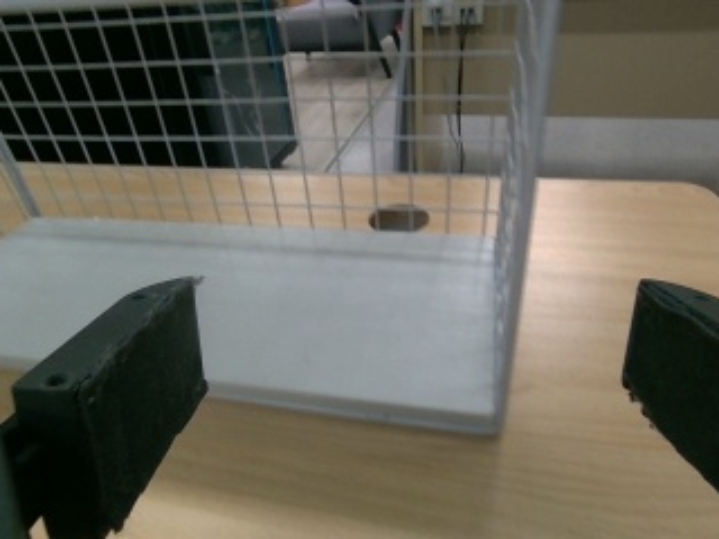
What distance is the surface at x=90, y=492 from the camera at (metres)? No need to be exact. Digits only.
0.06
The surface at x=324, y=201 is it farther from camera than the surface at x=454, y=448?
Yes
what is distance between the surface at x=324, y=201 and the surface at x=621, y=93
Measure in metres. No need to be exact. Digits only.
1.27
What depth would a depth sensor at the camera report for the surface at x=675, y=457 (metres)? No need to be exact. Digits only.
0.21
